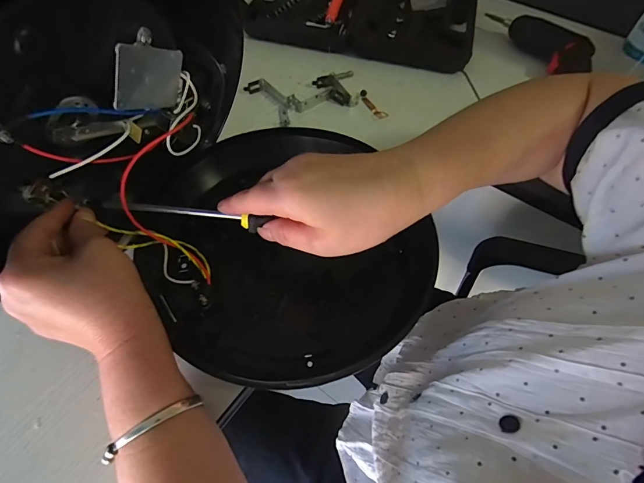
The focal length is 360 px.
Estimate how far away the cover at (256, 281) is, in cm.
32.5
